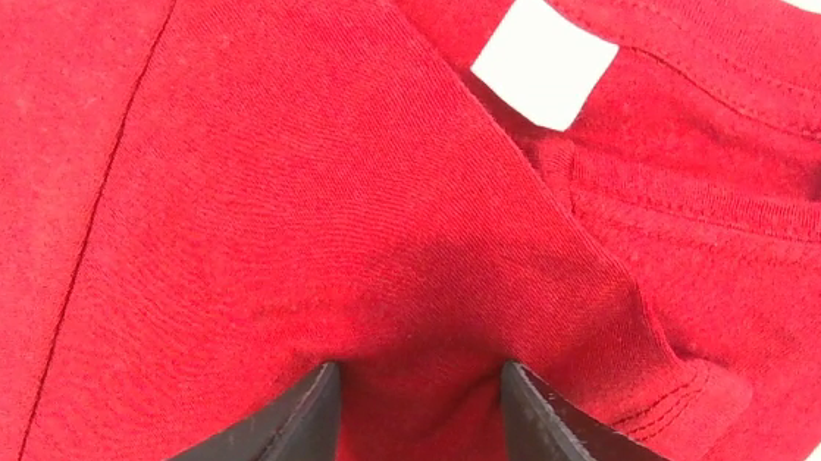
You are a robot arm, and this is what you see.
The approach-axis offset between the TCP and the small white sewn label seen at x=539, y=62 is 57 millimeters.
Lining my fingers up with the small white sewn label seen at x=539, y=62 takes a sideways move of 31 millimeters to the right.
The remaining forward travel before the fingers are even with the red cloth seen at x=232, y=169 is 46 millimeters.
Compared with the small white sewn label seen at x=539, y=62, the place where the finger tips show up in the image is lower.
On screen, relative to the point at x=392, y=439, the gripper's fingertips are higher.
